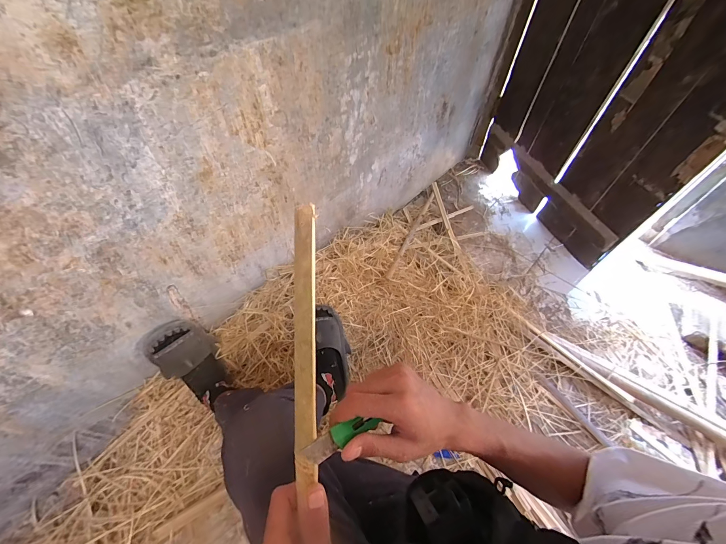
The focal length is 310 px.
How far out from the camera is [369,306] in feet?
3.429

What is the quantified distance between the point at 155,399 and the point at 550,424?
1.141 metres

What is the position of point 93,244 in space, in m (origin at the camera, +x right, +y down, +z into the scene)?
(-0.478, -0.050, 0.545)

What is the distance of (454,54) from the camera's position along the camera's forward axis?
1.053 metres

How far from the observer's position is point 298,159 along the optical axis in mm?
793

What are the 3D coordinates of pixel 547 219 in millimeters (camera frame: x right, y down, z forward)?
(864, -247, 1432)

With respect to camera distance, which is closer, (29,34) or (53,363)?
(29,34)

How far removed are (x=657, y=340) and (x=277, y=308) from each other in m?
1.318

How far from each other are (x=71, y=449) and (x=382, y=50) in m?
1.277

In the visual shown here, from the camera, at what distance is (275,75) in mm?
622

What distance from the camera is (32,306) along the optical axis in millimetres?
527

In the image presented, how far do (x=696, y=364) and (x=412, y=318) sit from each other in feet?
3.169

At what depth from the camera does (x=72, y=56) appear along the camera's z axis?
40.1 cm

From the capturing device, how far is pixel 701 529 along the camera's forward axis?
22.0cm

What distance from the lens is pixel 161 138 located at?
0.533 meters

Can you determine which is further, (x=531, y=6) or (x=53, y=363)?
(x=531, y=6)

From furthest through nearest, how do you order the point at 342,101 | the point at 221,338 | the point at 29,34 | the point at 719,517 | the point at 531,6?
the point at 531,6, the point at 221,338, the point at 342,101, the point at 29,34, the point at 719,517

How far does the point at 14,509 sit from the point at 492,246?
5.414 ft

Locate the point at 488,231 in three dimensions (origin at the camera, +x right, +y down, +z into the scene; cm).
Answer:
(56.4, -18.2, 137.3)

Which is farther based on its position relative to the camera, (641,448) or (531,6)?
(531,6)

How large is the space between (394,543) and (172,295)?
67.3 cm

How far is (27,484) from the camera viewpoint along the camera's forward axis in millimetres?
722

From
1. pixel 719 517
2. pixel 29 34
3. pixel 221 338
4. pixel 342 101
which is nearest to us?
pixel 719 517
